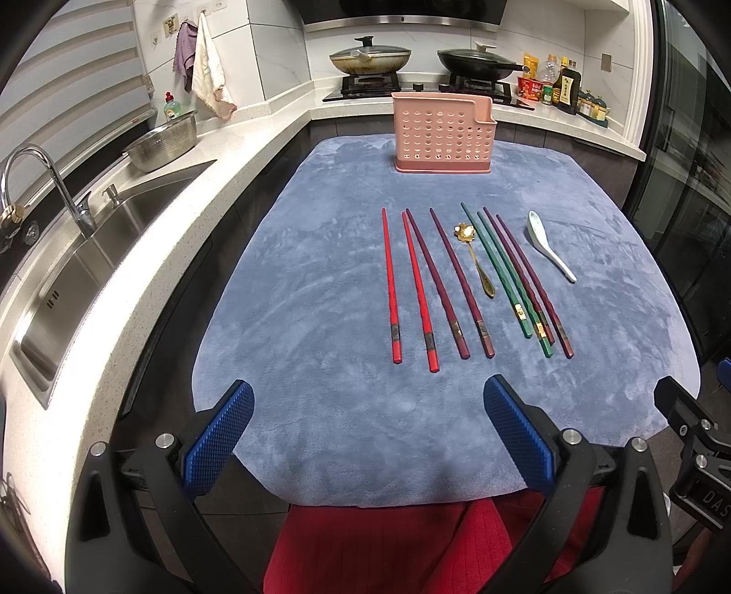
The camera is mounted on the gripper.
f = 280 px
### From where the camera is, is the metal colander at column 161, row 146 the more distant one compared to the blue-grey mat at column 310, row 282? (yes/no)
Yes.

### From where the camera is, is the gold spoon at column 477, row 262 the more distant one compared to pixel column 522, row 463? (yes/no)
Yes.

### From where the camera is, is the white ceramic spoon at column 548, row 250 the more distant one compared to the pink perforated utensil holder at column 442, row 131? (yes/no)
No.

